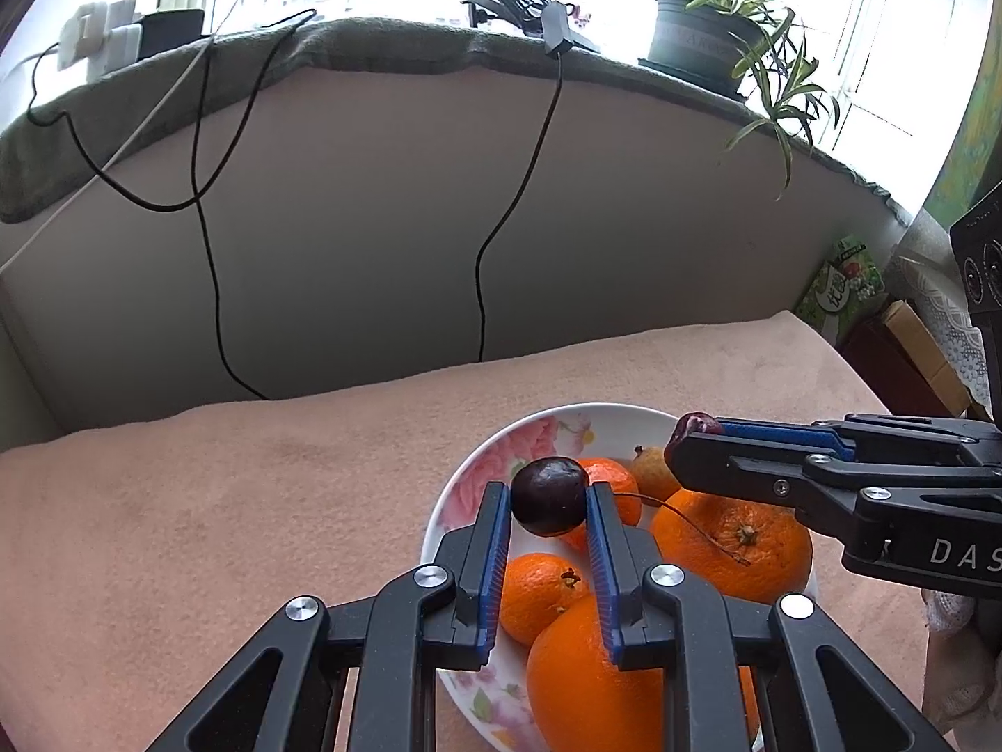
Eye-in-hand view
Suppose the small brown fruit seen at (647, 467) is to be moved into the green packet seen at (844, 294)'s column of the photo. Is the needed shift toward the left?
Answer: no
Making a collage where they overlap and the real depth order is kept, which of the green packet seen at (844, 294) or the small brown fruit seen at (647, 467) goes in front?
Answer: the small brown fruit
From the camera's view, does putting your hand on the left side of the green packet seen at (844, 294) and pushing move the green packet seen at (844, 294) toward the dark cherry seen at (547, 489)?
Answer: no
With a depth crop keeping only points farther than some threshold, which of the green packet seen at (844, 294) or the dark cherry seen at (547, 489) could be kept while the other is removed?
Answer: the green packet
